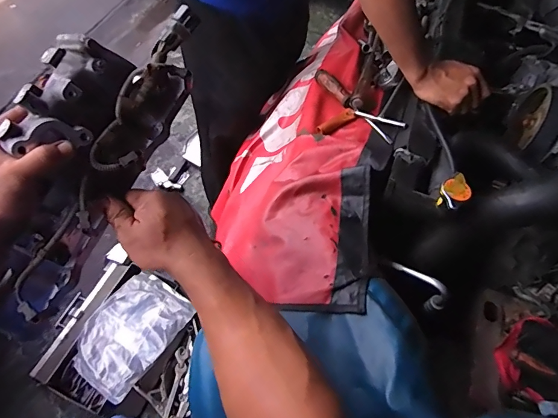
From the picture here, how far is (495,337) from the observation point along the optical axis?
2.132 feet

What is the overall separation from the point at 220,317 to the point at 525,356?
43.9 centimetres

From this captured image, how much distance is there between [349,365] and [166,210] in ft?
0.89

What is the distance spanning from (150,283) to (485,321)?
109.9 cm

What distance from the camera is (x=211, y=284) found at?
38.7 cm

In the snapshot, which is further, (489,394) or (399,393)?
(489,394)

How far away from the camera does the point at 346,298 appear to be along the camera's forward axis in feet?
1.67

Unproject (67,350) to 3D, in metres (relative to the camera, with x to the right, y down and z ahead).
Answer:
(-0.679, 0.453, 1.287)

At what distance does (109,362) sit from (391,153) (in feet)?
3.63

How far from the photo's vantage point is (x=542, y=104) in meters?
0.74

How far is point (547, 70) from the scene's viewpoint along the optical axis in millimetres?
794

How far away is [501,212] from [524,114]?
28.4 cm

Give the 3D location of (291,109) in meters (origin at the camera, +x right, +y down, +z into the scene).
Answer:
(0.028, -0.215, 0.848)

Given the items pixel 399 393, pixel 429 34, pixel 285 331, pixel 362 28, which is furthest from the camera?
pixel 362 28

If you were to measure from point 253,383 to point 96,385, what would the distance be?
3.595ft

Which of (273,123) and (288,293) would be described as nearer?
(288,293)

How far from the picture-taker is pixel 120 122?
1.311 ft

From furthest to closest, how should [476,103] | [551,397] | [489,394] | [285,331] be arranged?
[476,103], [489,394], [551,397], [285,331]

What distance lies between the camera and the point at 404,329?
0.47 m

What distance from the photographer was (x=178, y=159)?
185.5 cm

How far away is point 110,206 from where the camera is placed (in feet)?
1.34

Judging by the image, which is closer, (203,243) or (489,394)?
(203,243)

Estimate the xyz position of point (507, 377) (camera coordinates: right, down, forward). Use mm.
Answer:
(324, 239, 576)
